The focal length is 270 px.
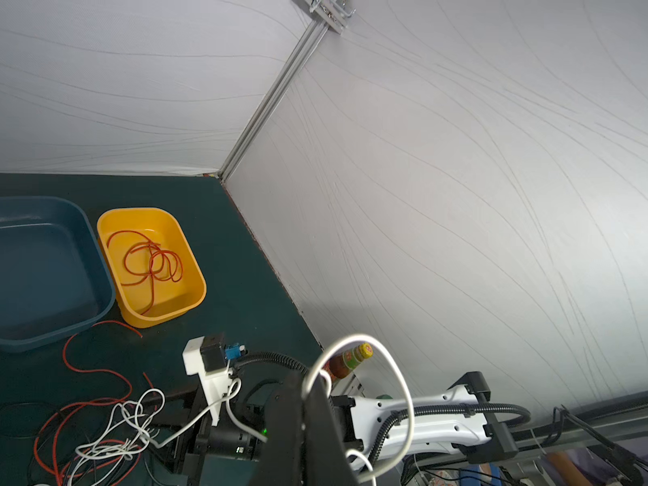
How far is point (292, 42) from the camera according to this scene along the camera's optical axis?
2.298 feet

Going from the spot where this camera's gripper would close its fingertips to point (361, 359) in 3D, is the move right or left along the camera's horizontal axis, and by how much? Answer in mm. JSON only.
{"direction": "right", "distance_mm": 93}

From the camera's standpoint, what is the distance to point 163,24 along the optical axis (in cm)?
47.4

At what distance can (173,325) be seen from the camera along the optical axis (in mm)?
556

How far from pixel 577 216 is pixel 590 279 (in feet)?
0.36

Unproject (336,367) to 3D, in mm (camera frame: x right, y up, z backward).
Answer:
(27, -281, -677)

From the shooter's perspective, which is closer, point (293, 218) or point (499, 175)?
point (499, 175)

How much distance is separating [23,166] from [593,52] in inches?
43.08

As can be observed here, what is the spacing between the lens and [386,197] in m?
0.70

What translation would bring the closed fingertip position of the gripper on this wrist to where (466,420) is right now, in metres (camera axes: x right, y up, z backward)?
(0.196, -0.171, -0.293)

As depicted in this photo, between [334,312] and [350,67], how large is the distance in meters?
0.63

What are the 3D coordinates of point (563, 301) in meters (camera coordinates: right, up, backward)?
(0.458, -0.104, -0.575)

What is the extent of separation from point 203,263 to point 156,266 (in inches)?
4.68

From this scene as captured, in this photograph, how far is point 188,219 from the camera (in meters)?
0.73

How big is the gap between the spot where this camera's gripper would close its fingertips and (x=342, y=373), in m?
0.63

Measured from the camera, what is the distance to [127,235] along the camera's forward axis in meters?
0.58

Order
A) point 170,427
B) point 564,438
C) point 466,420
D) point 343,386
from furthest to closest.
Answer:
1. point 343,386
2. point 564,438
3. point 466,420
4. point 170,427

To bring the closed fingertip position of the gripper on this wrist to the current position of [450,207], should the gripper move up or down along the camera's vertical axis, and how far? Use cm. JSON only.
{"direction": "up", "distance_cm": 12.2}

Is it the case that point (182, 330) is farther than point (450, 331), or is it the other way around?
point (450, 331)

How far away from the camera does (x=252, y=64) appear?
671 millimetres

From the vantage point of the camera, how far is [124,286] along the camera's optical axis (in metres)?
0.52

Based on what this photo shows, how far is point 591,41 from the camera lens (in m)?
0.49

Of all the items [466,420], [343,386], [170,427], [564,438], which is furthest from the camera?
[343,386]

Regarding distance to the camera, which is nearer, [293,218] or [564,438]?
[564,438]

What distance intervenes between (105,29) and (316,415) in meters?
0.64

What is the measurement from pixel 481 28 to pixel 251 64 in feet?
1.68

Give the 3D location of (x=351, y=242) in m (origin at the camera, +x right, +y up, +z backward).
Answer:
(0.073, 0.002, -0.773)
